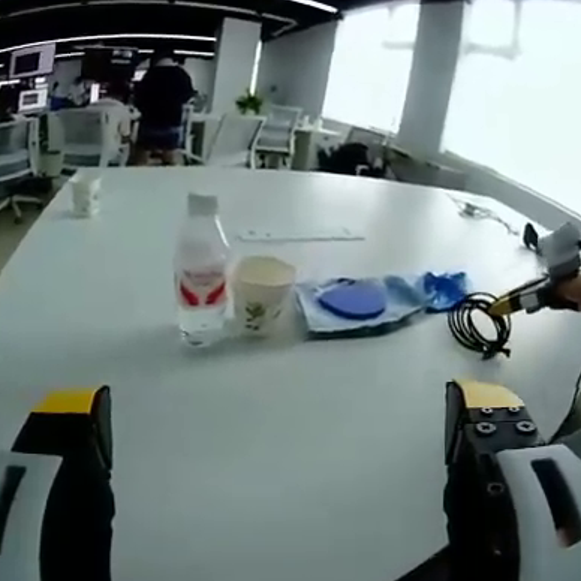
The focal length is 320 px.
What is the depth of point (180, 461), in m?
0.219
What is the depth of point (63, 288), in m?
0.393
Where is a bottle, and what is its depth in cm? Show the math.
Location: (202, 244)
Edge pixels: (175, 270), (225, 270)
Size in the image = 225 − 175 = 50 px
True size ≈ 4.9 cm
Depth = focal length × true size ÷ size in the image = 320 × 4.9 ÷ 50 = 31.4 cm
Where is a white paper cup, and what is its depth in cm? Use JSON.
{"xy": [262, 280], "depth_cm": 35.4}
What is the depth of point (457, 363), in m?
0.365
